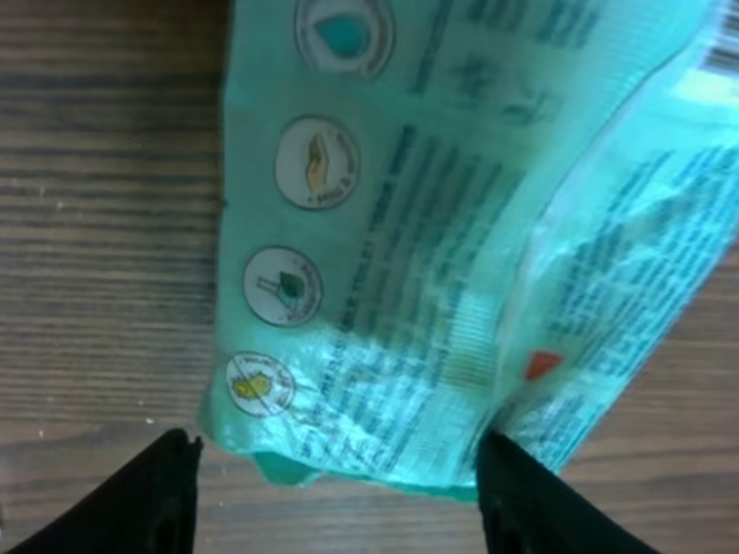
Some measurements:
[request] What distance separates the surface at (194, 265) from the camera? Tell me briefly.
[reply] Estimated at 102mm.
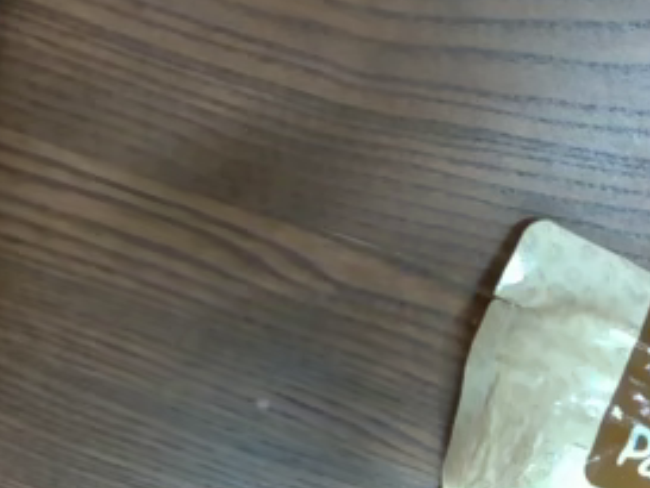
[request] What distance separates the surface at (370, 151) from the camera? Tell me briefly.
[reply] Estimated at 242mm.
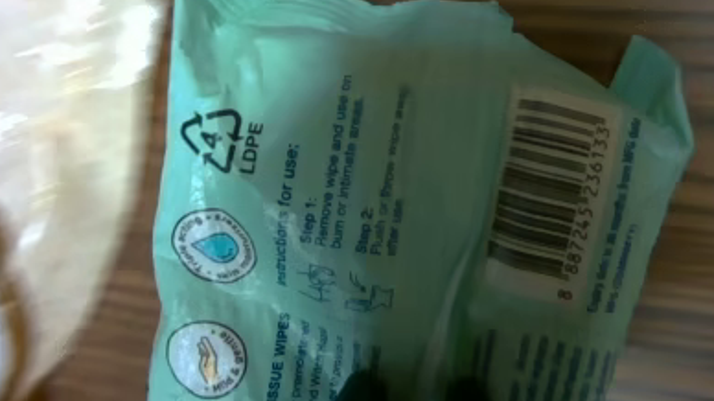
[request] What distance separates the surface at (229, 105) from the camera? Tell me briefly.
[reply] Estimated at 94mm.
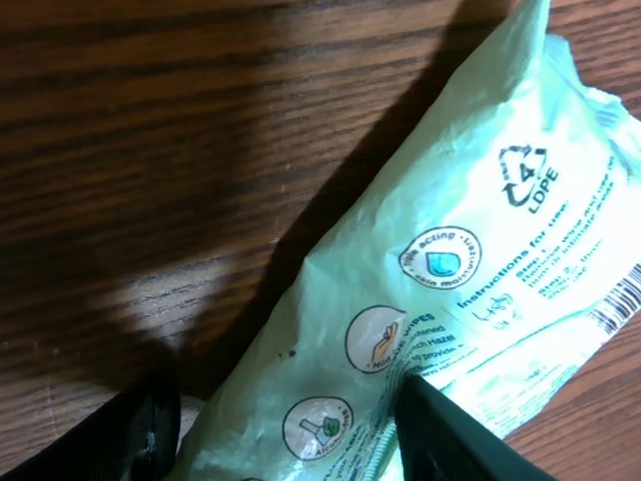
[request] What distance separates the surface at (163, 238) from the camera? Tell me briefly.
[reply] Estimated at 74mm.
